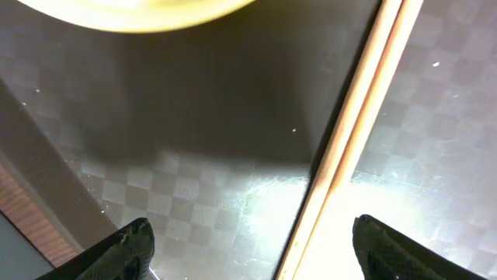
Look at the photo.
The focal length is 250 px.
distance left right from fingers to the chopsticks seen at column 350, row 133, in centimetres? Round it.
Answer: It's 5 cm to the right.
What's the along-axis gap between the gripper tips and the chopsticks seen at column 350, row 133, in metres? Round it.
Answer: Close to 0.04 m.
